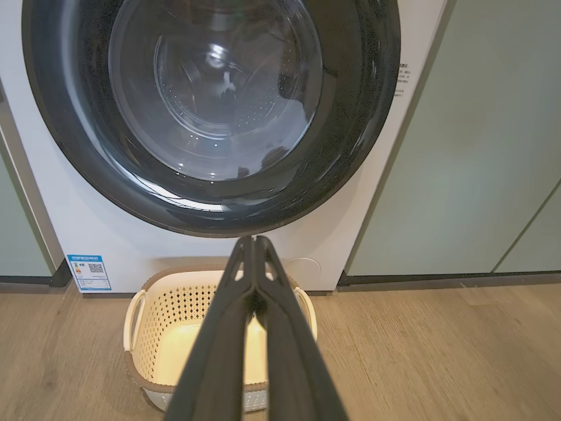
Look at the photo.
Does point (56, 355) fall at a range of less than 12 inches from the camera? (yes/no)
no

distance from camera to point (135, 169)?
It's 17.0 inches away.

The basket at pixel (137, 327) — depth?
Its depth is about 17.9 inches.

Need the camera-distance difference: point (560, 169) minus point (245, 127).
By about 6.0 inches.

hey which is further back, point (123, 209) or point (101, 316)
Farther: point (101, 316)

